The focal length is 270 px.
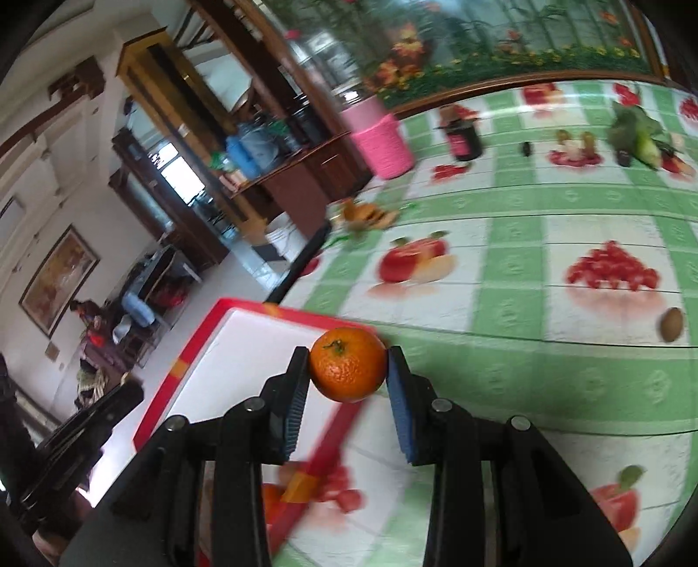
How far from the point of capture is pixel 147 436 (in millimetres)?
251

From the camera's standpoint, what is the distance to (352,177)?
143.6cm

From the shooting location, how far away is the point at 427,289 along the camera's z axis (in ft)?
0.763

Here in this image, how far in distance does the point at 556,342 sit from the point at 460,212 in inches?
7.43

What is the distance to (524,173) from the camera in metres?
0.263

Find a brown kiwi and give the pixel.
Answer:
[671,325]

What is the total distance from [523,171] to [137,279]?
3.968 metres

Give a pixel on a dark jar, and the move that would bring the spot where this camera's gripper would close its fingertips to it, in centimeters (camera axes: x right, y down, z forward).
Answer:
[464,139], offset (17.6, -25.7, 20.0)

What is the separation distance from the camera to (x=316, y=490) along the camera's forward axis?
150 millimetres

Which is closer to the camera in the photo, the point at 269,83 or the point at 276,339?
the point at 276,339

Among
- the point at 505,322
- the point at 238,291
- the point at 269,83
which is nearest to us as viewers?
the point at 505,322

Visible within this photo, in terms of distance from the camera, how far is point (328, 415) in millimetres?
189

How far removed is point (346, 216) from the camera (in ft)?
1.142

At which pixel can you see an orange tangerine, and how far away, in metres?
(347, 370), 0.107 metres

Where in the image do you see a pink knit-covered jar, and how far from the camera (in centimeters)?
(384, 144), 39.1 centimeters

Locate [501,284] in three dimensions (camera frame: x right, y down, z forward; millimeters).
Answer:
(125, -3, 191)

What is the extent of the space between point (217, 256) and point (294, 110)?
275.6 cm

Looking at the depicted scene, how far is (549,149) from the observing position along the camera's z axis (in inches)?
10.45

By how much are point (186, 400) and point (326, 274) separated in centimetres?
25.0

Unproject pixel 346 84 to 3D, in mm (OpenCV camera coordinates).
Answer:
(0, -322, 337)

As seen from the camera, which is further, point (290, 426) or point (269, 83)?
point (269, 83)
